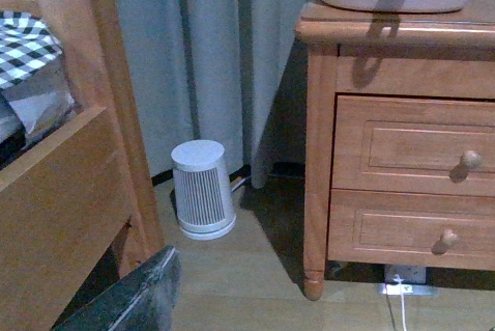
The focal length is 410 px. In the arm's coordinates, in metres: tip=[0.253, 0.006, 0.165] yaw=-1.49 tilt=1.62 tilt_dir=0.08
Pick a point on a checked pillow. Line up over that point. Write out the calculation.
Checked pillow: pixel (12, 47)
Where the gripper would land: below the image
Offset right in the image ≈ -0.286 m
Offset up in the image ≈ 0.322 m
Image right, in the arm's axes = (cos(yaw), sin(yaw)) = (cos(-1.49), sin(-1.49)) = (0.081, -0.997)
Image up, in the arm's axes = (-sin(yaw), cos(yaw)) = (0.997, 0.081)
Move = offset right · image right + offset up · image up = -0.286 · (0.081, -0.997) + 0.322 · (0.997, 0.081) = (0.298, 0.311) m
New position = tip + move = (0.253, 0.006) + (0.298, 0.311) = (0.551, 0.317) m
Distance to move = √(0.298² + 0.311²) = 0.431 m
Lined up to begin with (within 0.02 m)? 0.431 ≥ 0.02, so no
